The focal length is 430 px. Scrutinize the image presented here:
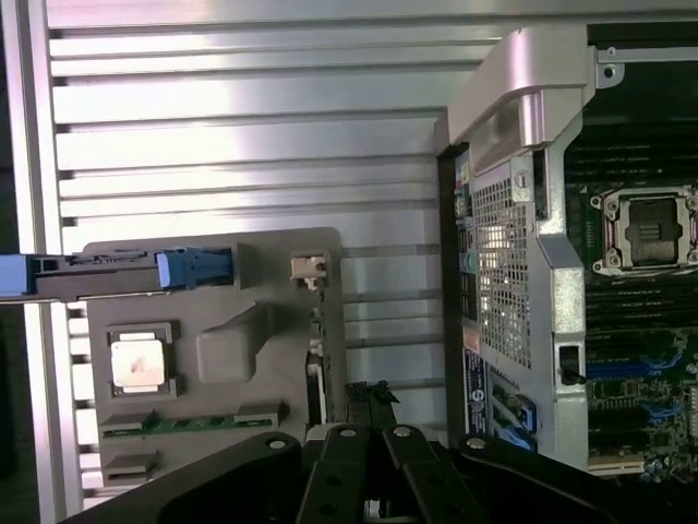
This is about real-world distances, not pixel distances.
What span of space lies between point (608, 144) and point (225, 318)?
35.5 cm

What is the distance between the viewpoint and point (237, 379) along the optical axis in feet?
0.75

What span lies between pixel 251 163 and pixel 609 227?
1.010ft

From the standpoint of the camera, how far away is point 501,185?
0.27 metres

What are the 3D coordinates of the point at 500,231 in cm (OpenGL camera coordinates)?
(9.7, 2.2, -27.3)

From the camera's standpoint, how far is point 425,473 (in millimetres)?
86

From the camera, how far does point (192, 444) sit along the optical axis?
0.37m

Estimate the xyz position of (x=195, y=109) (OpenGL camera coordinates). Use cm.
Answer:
(-13.1, 13.6, -36.8)

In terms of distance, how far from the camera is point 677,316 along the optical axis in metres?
0.36

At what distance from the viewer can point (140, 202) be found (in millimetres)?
370

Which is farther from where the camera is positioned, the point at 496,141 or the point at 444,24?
the point at 444,24

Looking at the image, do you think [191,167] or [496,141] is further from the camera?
[191,167]

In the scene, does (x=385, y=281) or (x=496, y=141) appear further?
(x=385, y=281)

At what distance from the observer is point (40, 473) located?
37.2 centimetres

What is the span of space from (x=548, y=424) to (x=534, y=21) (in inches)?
13.30

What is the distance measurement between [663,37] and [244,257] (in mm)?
293

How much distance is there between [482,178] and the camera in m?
0.30

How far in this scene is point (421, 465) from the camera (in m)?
0.09

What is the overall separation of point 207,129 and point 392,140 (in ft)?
0.52

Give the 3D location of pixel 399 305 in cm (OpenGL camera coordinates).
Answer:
(4.5, -3.3, -37.9)

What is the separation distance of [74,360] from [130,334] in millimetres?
70
